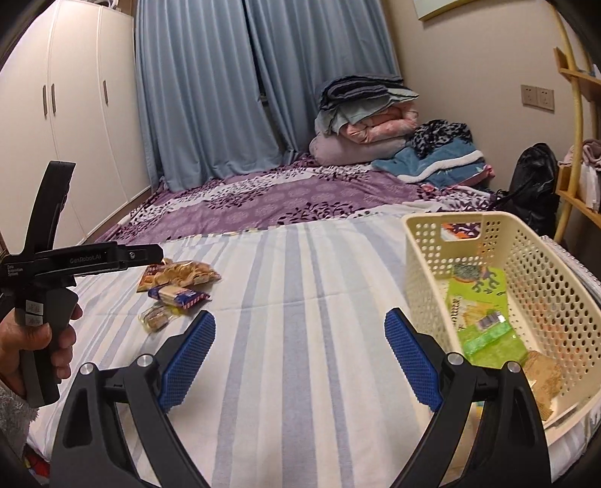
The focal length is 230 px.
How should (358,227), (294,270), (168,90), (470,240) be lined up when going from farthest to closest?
(168,90), (358,227), (294,270), (470,240)

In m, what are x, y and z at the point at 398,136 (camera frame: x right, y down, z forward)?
(0.543, -0.596, 1.112)

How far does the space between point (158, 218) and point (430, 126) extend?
148.4 centimetres

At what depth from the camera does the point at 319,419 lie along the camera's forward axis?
169 millimetres

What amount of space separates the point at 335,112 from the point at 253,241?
932 millimetres

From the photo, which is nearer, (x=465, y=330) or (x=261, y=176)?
(x=465, y=330)

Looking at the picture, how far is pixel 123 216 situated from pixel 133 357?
3.996ft

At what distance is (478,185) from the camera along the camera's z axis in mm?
836

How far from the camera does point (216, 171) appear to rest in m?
1.45

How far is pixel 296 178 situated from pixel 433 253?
3.303ft

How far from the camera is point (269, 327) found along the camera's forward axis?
287 millimetres

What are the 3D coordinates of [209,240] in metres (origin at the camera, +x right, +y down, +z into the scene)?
(-0.301, -0.013, 0.734)

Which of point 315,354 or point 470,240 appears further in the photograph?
point 470,240

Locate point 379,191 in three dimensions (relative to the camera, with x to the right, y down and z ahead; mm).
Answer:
(311, -210, 871)

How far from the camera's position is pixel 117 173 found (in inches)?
40.60

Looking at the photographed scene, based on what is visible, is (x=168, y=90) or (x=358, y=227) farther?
(x=168, y=90)

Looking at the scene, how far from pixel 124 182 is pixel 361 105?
1.44 metres

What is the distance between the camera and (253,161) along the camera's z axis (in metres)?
1.45

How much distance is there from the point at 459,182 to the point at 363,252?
0.79 meters

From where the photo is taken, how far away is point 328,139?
1.23m

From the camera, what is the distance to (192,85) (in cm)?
115.1

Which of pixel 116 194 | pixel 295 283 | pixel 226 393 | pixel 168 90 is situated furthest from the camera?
pixel 168 90

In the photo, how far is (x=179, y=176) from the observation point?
1411mm
